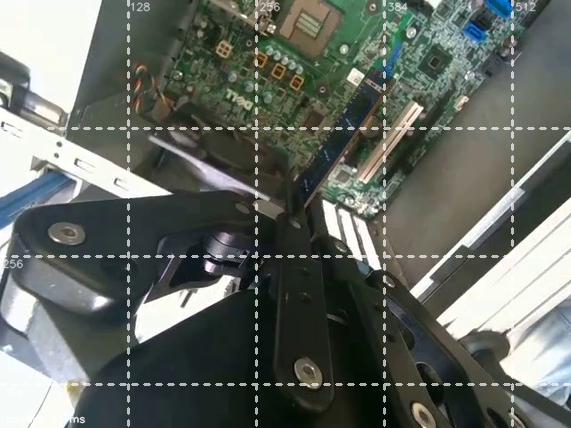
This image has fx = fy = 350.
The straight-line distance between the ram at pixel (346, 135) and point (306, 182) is 0.026 m.
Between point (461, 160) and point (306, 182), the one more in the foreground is point (306, 182).
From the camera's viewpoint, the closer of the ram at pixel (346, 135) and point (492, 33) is the ram at pixel (346, 135).
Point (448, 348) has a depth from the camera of 0.093 m.
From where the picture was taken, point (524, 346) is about 0.886 m away.
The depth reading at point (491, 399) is 0.081 m.
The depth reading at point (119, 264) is 0.071 m.
